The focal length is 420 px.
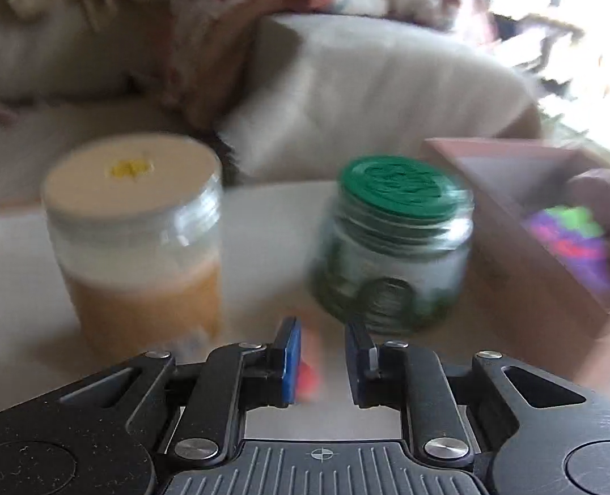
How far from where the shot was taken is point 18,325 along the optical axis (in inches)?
8.21

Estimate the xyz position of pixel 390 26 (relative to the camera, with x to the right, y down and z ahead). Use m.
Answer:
(0.090, -0.234, 0.402)

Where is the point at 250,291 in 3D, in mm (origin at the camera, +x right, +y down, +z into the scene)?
(-33, 27, 256)

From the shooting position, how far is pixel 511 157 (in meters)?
0.335

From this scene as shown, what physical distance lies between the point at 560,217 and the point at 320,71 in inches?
8.50

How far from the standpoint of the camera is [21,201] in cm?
42.5

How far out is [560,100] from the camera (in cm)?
177.5

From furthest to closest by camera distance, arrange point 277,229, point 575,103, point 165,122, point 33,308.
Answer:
1. point 575,103
2. point 165,122
3. point 277,229
4. point 33,308

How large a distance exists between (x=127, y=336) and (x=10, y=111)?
2.440 feet

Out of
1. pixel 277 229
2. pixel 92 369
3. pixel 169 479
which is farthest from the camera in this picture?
pixel 277 229

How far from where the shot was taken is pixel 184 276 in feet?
0.515

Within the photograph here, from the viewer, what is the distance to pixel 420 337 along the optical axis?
9.13 inches

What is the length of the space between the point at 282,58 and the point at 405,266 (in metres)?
0.227

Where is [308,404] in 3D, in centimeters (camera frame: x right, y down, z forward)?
(0.1, 7.6, 19.5)

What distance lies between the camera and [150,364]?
0.298ft

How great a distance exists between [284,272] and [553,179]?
11.30 inches

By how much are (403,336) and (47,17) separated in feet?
2.975

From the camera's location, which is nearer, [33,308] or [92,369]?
[92,369]

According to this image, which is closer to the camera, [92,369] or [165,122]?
[92,369]

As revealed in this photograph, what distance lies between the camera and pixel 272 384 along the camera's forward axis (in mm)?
101

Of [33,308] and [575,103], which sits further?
[575,103]

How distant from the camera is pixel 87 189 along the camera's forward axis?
14.3cm

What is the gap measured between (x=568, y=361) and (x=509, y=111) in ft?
0.898
